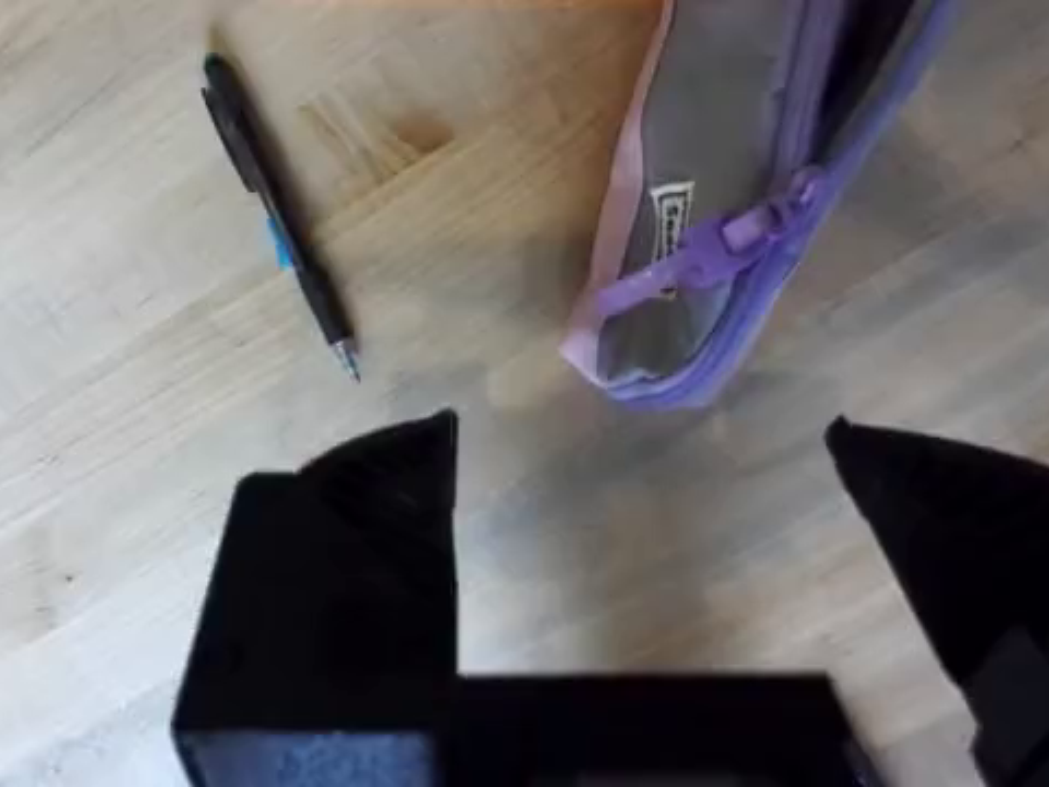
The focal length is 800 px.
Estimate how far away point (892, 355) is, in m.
0.333
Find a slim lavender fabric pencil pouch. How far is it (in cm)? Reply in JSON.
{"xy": [781, 77], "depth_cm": 23.6}
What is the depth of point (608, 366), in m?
0.296
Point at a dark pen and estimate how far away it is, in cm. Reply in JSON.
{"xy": [228, 99], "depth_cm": 33.1}
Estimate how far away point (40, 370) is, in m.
0.356
